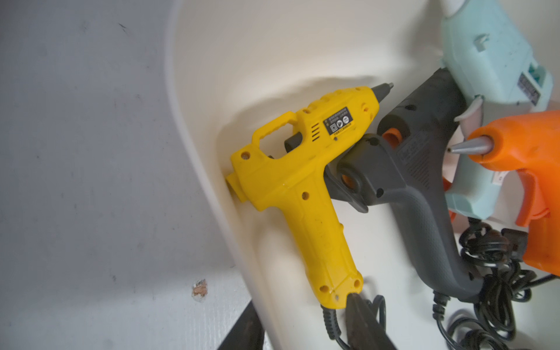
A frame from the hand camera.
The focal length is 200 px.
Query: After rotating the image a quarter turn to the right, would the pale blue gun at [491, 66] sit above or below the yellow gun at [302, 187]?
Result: below
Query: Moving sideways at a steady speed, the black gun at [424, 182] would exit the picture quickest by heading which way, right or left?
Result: right
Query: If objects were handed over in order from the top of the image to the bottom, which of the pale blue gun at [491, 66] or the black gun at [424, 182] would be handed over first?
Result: the pale blue gun
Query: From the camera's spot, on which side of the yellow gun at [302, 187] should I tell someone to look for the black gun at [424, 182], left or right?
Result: right
